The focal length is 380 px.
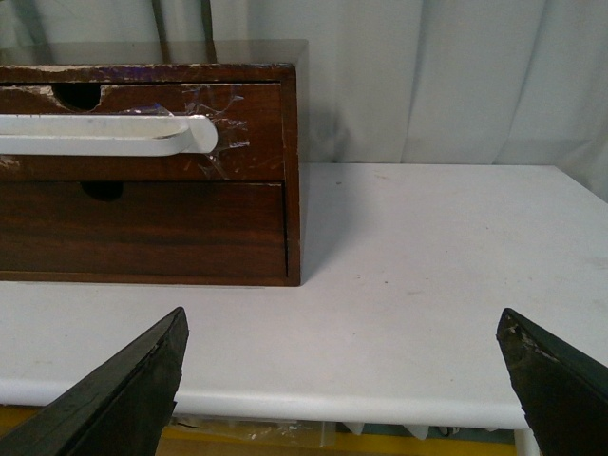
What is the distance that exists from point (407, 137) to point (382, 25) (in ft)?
0.598

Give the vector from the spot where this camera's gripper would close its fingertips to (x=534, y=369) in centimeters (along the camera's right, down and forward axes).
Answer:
(4.4, 0.8, -1.6)

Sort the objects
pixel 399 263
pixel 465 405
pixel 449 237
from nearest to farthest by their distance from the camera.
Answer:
1. pixel 465 405
2. pixel 399 263
3. pixel 449 237

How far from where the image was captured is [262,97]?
0.289m

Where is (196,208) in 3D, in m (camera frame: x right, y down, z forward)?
(-0.098, -0.022, 0.342)

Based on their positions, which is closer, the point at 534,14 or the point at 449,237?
the point at 449,237

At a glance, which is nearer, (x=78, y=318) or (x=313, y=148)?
(x=78, y=318)

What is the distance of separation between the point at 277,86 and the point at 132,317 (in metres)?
0.247

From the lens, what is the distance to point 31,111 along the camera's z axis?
0.994ft

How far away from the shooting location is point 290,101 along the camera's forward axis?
0.289 m

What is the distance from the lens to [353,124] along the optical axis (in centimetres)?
64.4

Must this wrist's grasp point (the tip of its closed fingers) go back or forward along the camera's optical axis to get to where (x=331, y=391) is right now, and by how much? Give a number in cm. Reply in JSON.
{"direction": "forward", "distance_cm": 18.6}

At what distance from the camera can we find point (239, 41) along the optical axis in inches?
20.94

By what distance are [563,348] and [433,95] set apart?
23.60 inches

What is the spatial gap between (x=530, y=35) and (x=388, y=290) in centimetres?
45.7

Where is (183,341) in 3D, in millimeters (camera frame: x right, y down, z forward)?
(-32, 29, 100)

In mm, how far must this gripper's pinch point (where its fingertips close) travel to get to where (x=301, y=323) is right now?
254

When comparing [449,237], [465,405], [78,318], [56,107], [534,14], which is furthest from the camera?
[534,14]

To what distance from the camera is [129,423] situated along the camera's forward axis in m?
0.076

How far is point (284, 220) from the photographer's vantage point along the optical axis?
345 millimetres

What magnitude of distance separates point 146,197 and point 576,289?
17.14 inches

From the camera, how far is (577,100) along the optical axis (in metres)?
0.600

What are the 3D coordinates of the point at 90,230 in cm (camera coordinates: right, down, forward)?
(-20.6, -0.2, 36.1)

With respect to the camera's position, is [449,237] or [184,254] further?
[449,237]

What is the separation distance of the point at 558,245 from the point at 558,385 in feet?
1.509

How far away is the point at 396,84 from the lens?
1.965 feet

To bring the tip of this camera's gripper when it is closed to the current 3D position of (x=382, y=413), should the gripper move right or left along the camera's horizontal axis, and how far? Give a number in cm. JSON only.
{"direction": "right", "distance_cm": 5.0}
